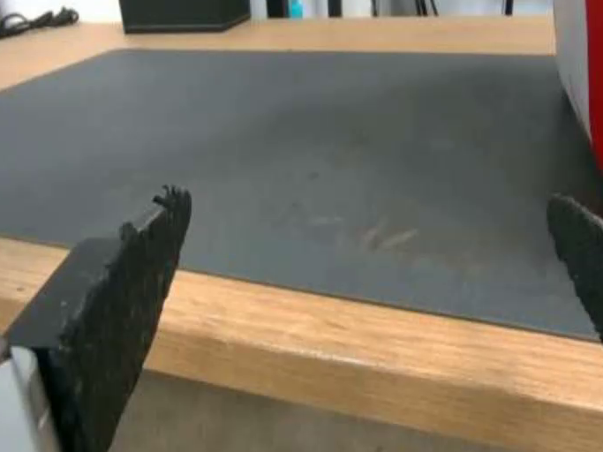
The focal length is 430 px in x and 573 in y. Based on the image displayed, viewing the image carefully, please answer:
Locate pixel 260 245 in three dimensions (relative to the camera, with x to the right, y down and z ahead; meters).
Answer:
(-0.023, 0.008, 0.246)

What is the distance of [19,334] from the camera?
0.08 m

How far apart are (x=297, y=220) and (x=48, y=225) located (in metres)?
0.16

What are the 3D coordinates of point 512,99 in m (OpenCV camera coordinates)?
(0.193, -0.087, 0.374)

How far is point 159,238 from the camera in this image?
109 millimetres

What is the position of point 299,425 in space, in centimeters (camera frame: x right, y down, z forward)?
(-0.3, 41.0, 119.4)

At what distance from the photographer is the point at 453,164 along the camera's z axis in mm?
292

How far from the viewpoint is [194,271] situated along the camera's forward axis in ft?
0.77

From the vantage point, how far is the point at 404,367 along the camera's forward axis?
181mm

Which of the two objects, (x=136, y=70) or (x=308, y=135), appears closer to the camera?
(x=308, y=135)

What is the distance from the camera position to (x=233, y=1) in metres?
0.76

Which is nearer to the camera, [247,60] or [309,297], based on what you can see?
[309,297]

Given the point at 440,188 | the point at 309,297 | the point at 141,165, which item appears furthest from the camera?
the point at 141,165

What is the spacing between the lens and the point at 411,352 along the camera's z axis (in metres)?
0.18

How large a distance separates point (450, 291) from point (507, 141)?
0.507 feet

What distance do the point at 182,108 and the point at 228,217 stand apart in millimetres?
198

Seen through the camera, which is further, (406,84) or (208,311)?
(406,84)

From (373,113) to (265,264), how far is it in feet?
0.63

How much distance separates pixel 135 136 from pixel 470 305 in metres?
0.31

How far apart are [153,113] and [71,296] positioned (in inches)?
14.85

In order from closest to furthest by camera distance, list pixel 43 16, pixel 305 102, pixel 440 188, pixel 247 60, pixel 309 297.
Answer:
pixel 309 297 < pixel 440 188 < pixel 305 102 < pixel 247 60 < pixel 43 16

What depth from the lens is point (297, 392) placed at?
0.20 m

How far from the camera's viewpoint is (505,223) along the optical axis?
0.766 ft
